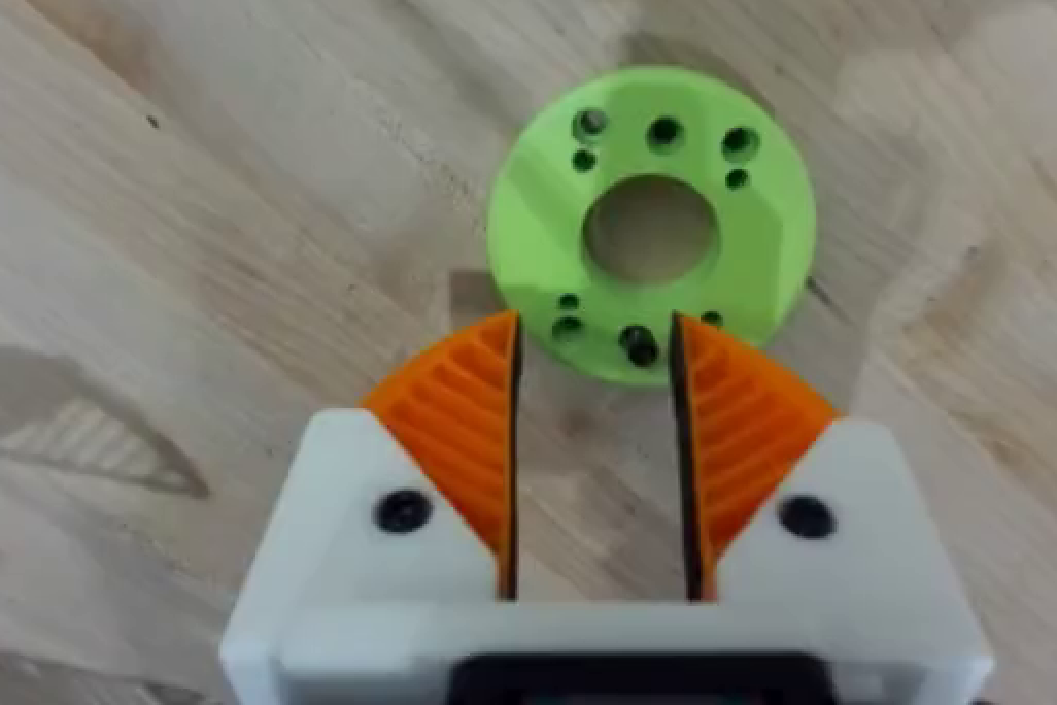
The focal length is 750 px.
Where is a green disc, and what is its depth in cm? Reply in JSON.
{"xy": [660, 120], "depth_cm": 20.3}
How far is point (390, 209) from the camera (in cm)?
22.1
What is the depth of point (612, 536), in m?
0.262
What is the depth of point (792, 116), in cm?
20.7
